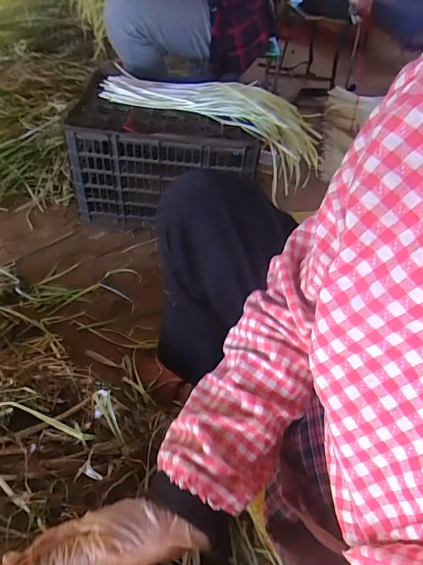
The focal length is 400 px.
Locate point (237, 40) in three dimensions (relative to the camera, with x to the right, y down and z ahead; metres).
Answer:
(0.078, -0.771, 1.363)

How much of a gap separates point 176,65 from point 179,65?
1.1cm

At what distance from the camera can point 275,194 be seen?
1.172 m

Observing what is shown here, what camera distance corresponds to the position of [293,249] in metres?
0.368

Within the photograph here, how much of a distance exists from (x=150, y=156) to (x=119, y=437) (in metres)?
0.705

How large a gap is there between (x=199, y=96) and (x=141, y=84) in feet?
0.526

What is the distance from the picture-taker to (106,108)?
3.461ft

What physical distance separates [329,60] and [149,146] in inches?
66.50

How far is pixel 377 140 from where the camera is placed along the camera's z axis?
0.214 metres

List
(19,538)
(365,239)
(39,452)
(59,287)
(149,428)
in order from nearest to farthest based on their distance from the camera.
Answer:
(365,239)
(19,538)
(39,452)
(149,428)
(59,287)

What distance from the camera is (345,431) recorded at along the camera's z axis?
0.787 ft

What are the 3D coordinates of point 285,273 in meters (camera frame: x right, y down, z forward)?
(0.062, -0.006, 0.343)

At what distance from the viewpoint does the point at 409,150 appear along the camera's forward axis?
0.205 metres

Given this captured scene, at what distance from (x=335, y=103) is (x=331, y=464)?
1.526 metres

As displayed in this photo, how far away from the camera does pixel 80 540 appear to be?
0.267 metres

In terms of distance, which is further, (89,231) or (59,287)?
(89,231)

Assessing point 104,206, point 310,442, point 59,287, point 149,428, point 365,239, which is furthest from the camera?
point 104,206

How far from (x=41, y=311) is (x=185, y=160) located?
1.637 feet

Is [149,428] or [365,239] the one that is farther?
[149,428]

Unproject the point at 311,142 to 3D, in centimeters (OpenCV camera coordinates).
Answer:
(26.9, -37.5, 113.5)

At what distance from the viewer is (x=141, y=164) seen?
100.4cm

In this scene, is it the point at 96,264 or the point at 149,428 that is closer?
the point at 149,428

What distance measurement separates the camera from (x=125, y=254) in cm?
104.6
